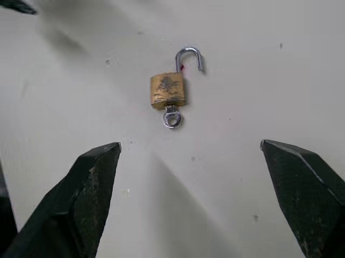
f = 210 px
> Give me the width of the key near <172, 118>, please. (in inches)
0.5 inches.
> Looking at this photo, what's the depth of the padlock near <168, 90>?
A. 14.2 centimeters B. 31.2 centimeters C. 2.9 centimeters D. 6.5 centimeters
A
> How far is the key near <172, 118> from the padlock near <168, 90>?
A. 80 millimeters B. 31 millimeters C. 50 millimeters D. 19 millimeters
D
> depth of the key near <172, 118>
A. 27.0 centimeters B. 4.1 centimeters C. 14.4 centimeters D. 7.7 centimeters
C
